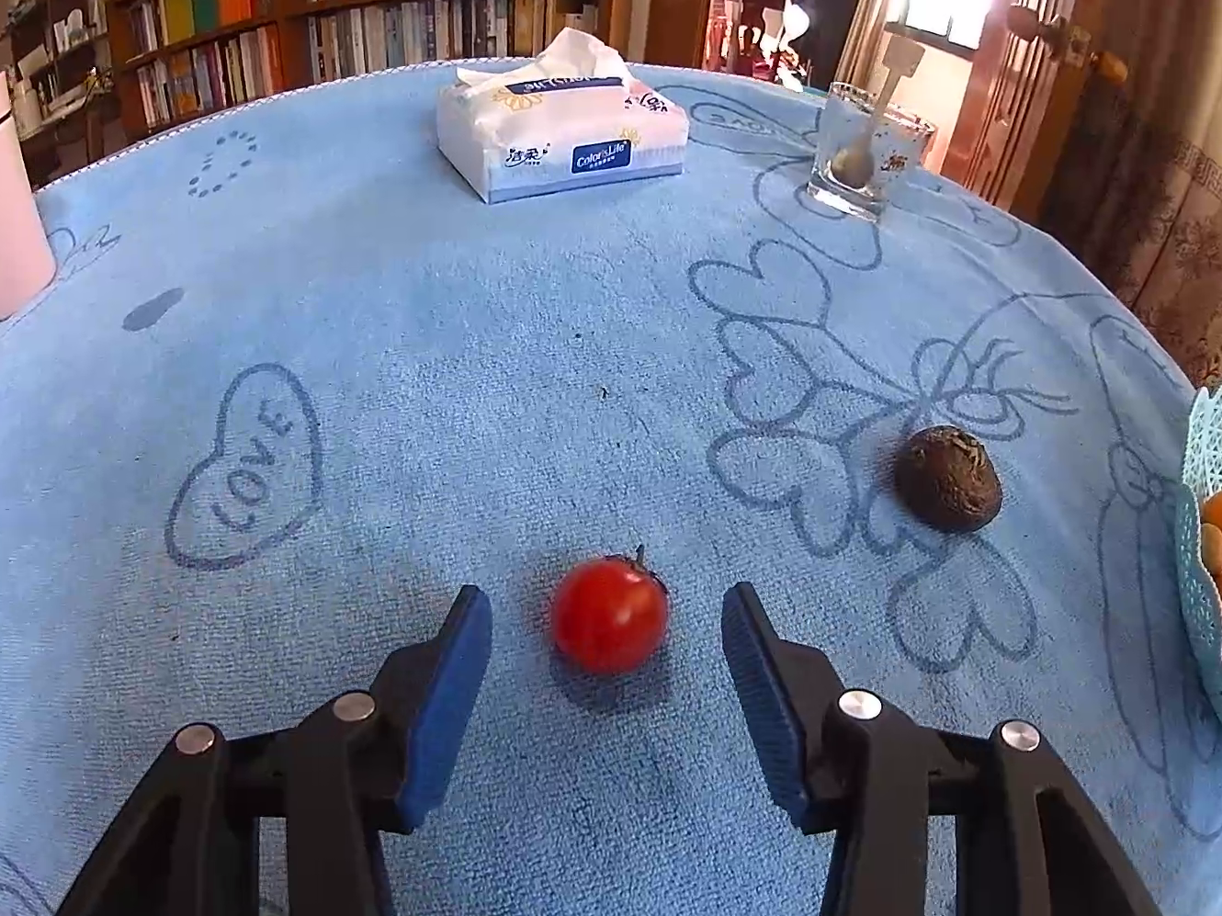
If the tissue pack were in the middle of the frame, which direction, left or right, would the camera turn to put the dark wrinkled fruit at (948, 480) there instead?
right
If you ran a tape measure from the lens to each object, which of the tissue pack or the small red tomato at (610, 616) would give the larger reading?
the tissue pack
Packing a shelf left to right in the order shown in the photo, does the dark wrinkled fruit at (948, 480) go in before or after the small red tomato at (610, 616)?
after
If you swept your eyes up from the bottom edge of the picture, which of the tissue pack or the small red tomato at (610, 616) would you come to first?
the small red tomato
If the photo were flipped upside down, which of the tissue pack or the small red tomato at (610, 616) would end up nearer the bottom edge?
the tissue pack
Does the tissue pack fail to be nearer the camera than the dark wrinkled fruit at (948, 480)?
yes
